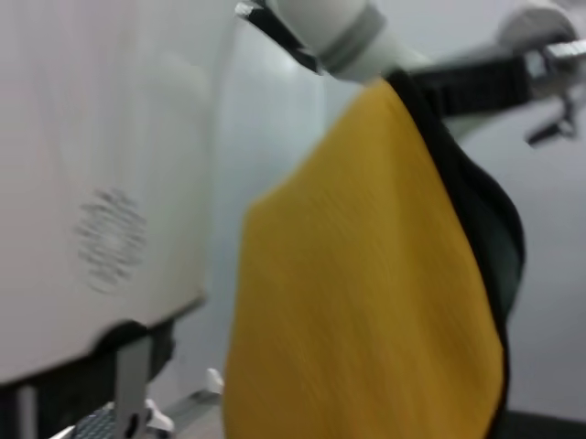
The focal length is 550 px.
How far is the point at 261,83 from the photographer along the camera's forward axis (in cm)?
90.3

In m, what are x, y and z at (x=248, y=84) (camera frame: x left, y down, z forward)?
(0.080, -0.217, 0.880)

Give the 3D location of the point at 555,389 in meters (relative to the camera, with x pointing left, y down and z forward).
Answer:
(-0.336, 0.221, 0.736)

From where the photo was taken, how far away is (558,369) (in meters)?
0.732

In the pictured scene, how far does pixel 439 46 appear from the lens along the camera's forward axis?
0.813 m

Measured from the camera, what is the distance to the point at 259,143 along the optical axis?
89.9 centimetres

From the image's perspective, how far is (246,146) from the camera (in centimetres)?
87.6

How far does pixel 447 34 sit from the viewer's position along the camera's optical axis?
0.805 metres

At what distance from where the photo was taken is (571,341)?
0.724 meters

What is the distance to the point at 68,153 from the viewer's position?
10.48 inches

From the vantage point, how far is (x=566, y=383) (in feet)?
2.396
